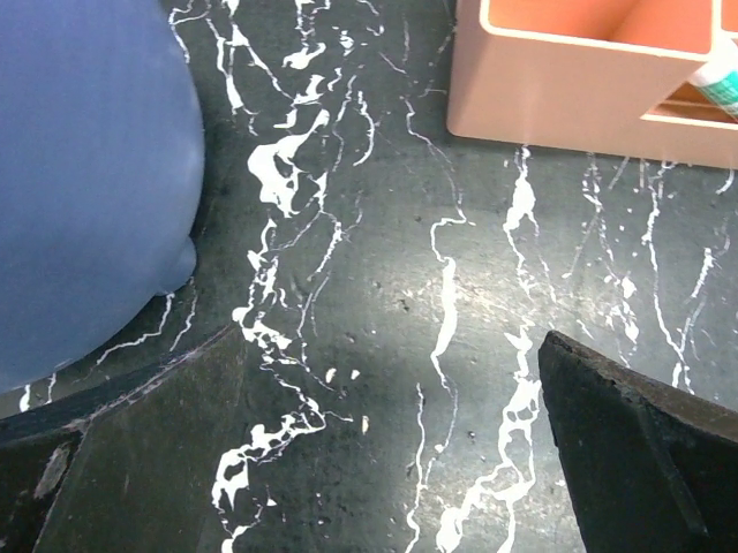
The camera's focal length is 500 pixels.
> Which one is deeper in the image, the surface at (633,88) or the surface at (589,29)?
The surface at (589,29).
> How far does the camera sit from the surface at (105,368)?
244 mm.
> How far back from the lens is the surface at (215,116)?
261 mm.
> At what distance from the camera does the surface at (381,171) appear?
255 mm.
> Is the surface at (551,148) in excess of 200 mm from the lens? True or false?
True.
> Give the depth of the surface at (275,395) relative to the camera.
241 mm.
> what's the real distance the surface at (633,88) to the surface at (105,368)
264 mm.
